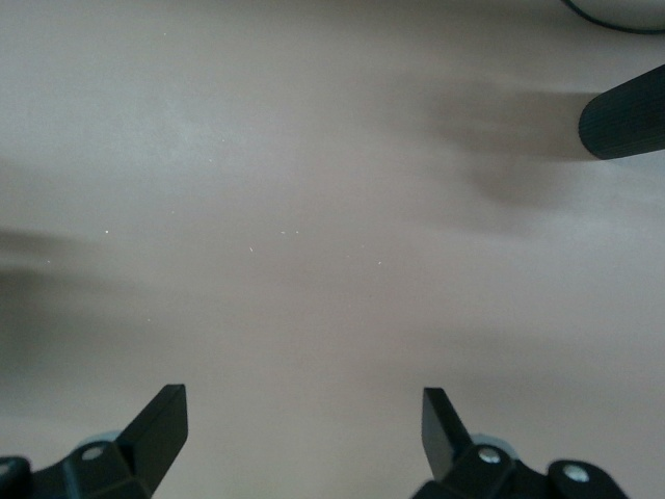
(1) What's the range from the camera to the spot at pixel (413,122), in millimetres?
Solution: The spot at pixel (413,122) sits about 588 millimetres away.
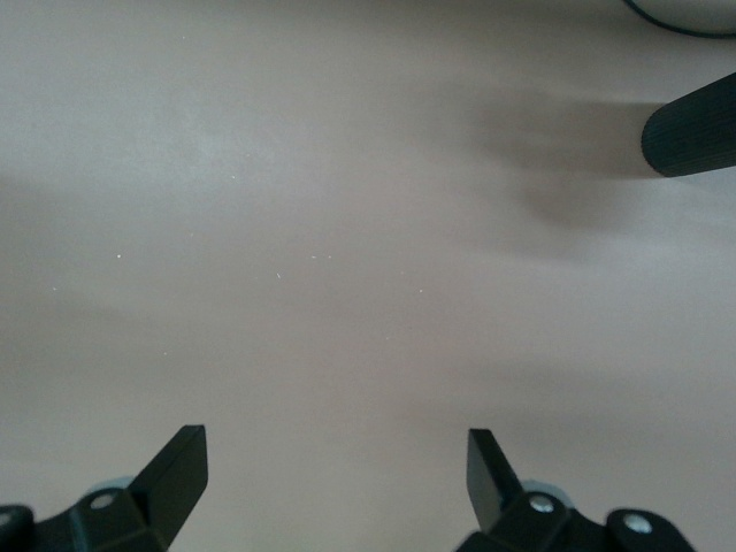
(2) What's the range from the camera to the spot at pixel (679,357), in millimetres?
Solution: The spot at pixel (679,357) sits about 607 millimetres away.
